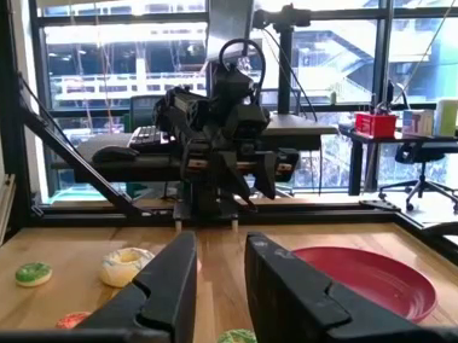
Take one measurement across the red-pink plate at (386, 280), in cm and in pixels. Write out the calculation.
True span: about 17.7 cm
Opposite edges: (317, 247), (435, 306)
Span in pixels = sqrt((435 - 317)^2 + (306 - 247)^2) = 132 px
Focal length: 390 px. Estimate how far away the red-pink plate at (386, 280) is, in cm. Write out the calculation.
Depth = focal length * true span / span in pixels = 390 * 17.7 / 132 = 52.3 cm
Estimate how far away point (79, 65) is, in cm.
327.3
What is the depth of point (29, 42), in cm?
303.2
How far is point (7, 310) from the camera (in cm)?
47.6
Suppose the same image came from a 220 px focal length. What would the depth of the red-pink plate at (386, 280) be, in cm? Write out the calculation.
Depth = focal length * true span / span in pixels = 220 * 17.7 / 132 = 29.5 cm
